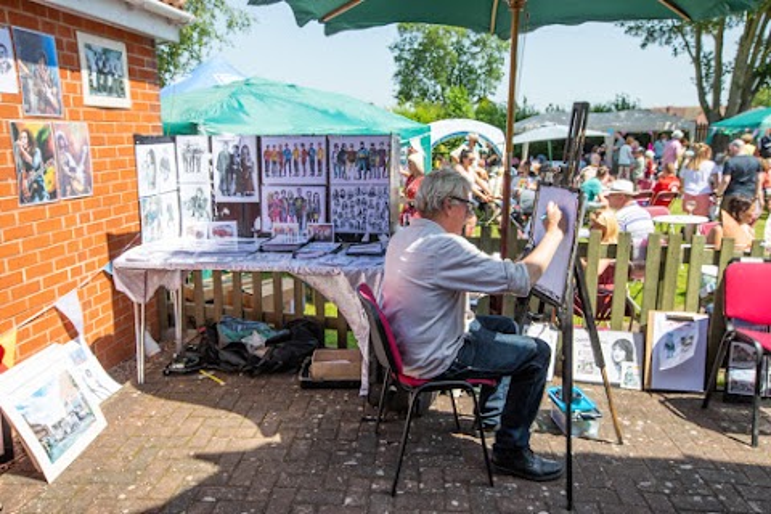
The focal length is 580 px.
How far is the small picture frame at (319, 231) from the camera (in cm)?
455.1
